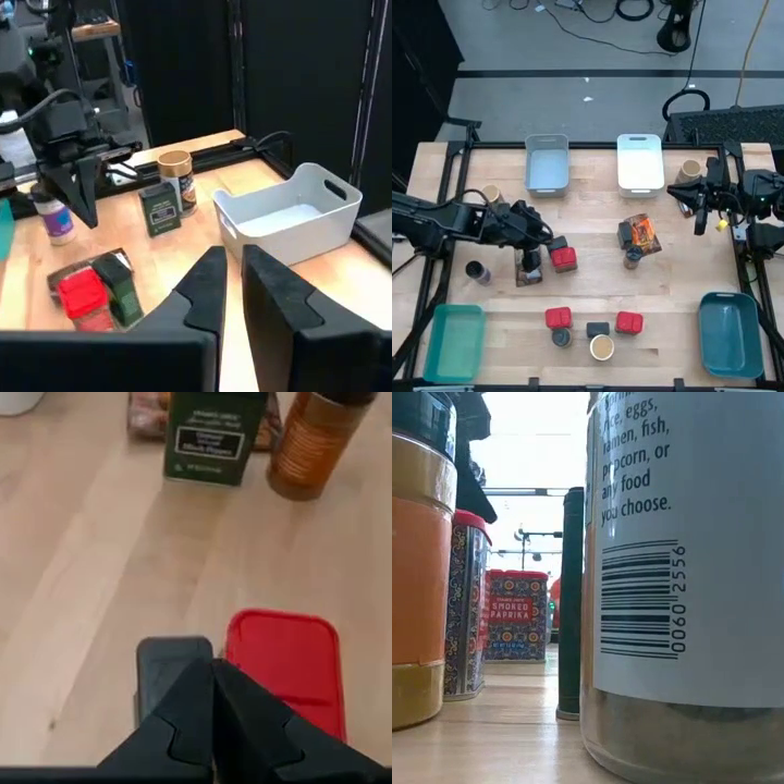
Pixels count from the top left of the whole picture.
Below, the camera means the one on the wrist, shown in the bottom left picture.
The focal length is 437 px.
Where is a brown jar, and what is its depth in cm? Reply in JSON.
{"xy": [318, 430], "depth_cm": 26.4}
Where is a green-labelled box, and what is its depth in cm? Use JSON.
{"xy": [206, 423], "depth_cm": 27.1}
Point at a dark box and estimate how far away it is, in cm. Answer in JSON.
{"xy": [172, 661], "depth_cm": 17.2}
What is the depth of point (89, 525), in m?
0.295
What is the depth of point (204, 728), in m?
0.070
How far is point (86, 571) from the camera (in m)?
0.280
